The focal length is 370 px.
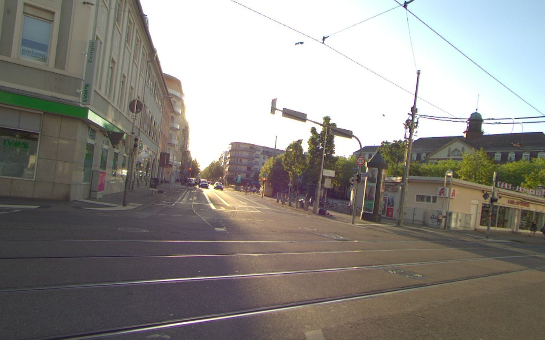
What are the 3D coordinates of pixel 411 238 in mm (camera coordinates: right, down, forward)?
(6814, 3262, 18364)

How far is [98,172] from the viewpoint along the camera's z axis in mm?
18172

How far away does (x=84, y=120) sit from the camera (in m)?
14.2

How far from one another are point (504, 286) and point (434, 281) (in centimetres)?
174

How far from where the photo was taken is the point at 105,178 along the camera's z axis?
1837cm

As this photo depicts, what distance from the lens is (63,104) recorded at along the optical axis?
14.2 meters

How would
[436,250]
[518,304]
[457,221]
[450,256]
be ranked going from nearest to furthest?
[518,304] → [450,256] → [436,250] → [457,221]

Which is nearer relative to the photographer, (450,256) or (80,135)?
(450,256)

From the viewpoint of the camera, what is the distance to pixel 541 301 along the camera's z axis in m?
7.34

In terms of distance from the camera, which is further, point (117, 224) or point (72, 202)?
point (72, 202)

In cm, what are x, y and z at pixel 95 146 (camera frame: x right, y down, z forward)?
(-847, -110, 1718)

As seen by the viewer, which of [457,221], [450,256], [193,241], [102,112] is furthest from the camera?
[457,221]

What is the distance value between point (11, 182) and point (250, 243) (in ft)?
32.1

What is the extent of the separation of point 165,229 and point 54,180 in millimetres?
6383

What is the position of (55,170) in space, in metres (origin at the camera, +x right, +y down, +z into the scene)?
(-8.55, 0.01, 14.05)

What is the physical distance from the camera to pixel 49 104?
13.5 m

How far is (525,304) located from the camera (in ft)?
22.5

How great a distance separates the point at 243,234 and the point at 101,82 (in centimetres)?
1101

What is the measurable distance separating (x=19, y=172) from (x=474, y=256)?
1731cm

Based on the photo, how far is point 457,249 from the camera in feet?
50.8

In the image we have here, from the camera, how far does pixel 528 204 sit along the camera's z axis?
39538 mm

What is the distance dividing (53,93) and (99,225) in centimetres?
707

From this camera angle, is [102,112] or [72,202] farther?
[102,112]
